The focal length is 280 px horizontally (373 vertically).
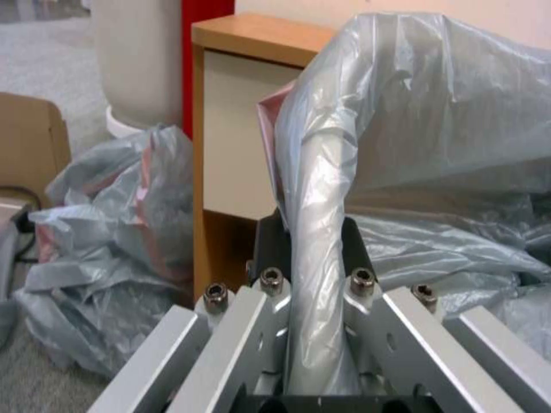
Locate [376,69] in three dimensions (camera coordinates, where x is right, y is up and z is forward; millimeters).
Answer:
(55, 57, 153)

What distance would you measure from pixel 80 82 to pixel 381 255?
1.734 metres

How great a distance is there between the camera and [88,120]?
3.784 ft

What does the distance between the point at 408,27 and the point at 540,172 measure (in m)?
0.134

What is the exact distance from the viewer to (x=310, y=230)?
0.355 feet

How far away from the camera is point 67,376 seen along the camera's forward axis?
45.5 cm

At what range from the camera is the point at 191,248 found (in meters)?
0.488

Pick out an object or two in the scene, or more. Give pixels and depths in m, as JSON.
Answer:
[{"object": "trash can", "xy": [139, 63], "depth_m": 0.839}]

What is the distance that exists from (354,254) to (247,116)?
226mm

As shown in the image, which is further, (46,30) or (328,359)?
(46,30)

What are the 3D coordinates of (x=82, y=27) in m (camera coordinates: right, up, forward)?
(-1.648, 1.163, 2.384)

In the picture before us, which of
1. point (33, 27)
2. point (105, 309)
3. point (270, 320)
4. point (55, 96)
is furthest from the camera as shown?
point (33, 27)

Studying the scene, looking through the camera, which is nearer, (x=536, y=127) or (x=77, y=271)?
(x=536, y=127)

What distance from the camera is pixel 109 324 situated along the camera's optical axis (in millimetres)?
388

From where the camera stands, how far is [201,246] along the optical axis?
1.277 ft

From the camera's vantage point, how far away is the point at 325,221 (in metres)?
0.109

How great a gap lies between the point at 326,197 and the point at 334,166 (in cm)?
1.1

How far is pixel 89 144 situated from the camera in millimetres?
1022
